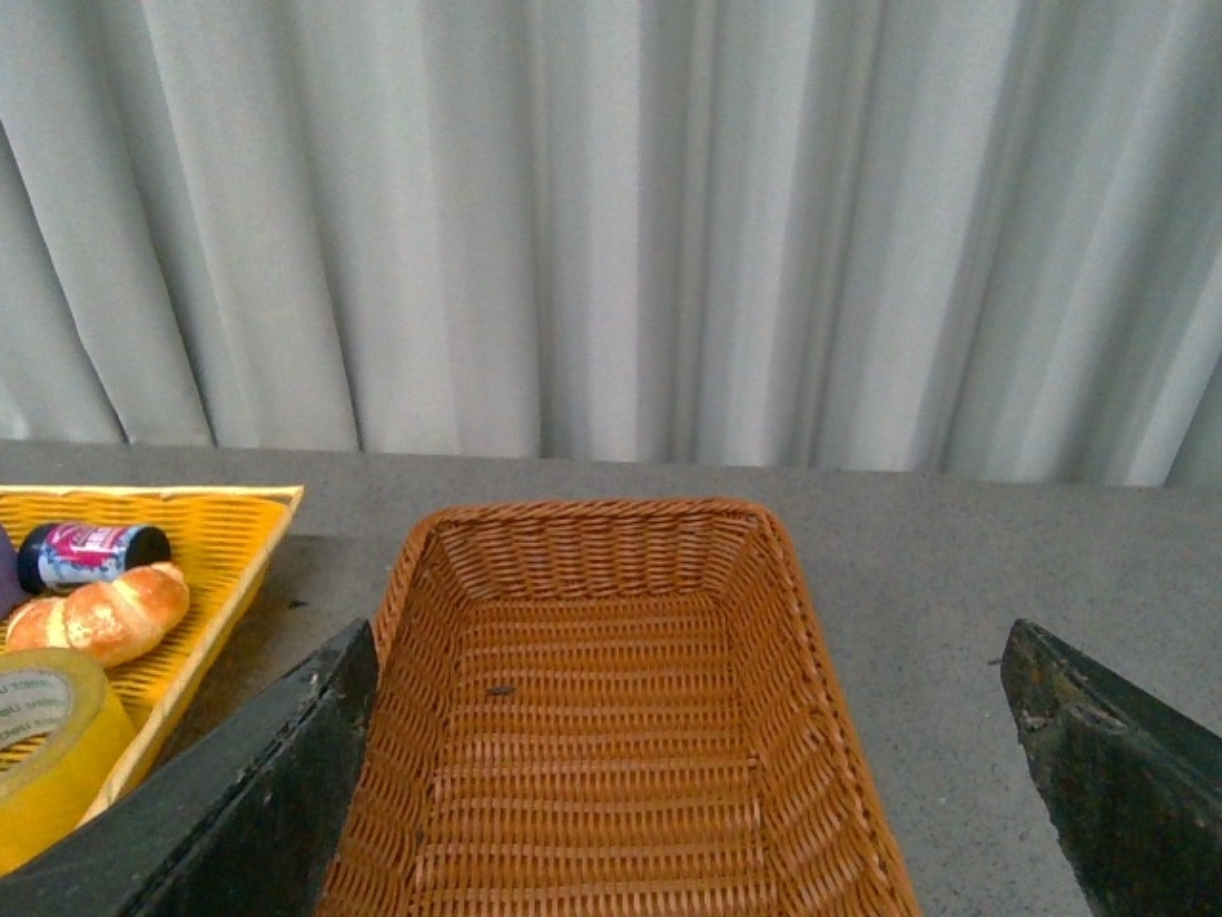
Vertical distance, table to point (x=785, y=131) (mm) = 280
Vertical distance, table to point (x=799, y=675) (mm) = 55
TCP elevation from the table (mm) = 271
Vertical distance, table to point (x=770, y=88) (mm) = 309
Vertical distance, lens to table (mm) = 340
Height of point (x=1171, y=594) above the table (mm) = 0
